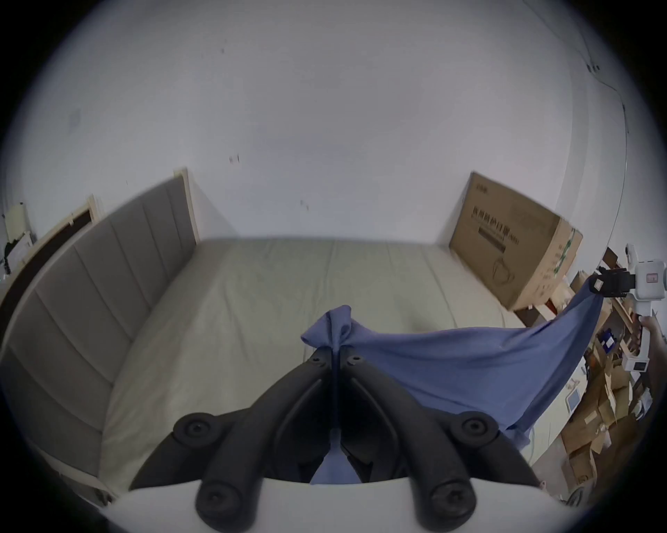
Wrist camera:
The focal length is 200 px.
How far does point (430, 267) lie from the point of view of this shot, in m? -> Roughly 0.890 m from the viewpoint.
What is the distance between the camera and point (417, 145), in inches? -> It's roughly 30.9 in from the lens.
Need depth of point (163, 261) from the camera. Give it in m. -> Its depth is about 0.584 m.
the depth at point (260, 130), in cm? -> Depth: 68.0 cm.
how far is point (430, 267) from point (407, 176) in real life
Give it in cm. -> Looks like 47.0 cm.
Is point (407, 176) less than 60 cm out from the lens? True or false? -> False.
